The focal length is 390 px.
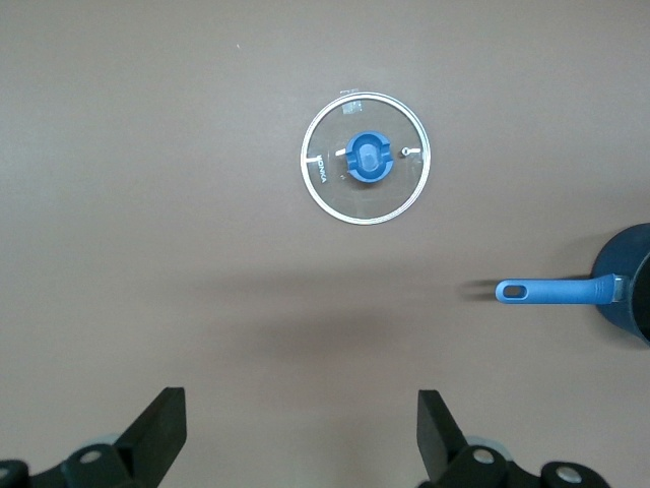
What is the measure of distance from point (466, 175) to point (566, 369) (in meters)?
0.324

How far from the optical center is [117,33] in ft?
1.630

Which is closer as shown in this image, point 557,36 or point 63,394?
point 557,36

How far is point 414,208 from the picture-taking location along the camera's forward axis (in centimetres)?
53.6

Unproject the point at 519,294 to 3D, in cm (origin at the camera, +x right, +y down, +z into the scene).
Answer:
(22.6, 5.4, 46.2)

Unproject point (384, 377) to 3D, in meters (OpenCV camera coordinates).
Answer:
(0.082, 0.189, 0.574)

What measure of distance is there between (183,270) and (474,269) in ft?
1.336

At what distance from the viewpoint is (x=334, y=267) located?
54.8 centimetres

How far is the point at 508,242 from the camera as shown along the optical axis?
1.786 feet

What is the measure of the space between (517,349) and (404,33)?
0.462m

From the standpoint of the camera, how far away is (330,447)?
0.591 metres

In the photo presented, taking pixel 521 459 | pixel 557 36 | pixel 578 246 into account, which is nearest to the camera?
pixel 557 36

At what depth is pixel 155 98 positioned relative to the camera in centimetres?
51.0

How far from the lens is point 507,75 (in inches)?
20.04

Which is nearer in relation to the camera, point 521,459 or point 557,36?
point 557,36

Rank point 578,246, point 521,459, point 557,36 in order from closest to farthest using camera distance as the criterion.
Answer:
point 557,36 → point 578,246 → point 521,459

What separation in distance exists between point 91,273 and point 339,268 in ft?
1.137

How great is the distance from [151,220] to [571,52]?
59.6 centimetres

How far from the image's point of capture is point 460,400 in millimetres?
580

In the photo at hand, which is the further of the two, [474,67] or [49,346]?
[49,346]

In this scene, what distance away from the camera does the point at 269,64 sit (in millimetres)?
505

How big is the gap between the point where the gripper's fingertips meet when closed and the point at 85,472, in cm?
8.4

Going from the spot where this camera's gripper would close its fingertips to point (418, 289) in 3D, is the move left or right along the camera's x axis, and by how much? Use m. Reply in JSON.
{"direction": "right", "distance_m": 0.138}

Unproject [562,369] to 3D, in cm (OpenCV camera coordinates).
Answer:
(34.4, 17.8, 57.4)

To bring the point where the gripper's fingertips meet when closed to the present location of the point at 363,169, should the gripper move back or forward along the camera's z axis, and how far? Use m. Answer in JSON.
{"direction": "forward", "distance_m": 0.313}

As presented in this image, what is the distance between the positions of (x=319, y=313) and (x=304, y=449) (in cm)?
21.6

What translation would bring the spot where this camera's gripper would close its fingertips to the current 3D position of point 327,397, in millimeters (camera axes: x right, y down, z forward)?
(9, 156, 414)
